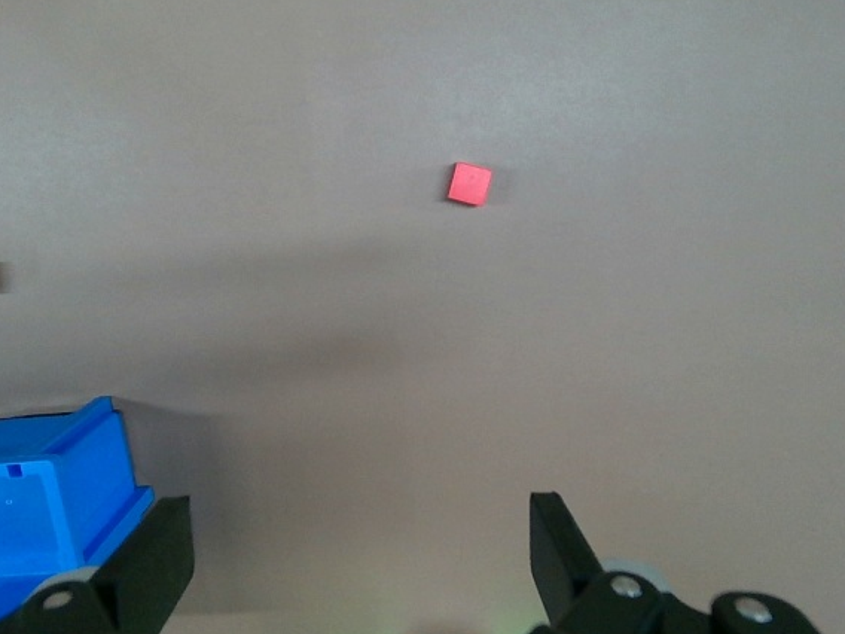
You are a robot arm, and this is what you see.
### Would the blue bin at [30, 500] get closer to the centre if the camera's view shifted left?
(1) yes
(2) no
(1)

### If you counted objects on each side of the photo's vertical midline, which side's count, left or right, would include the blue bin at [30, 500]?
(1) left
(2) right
(1)

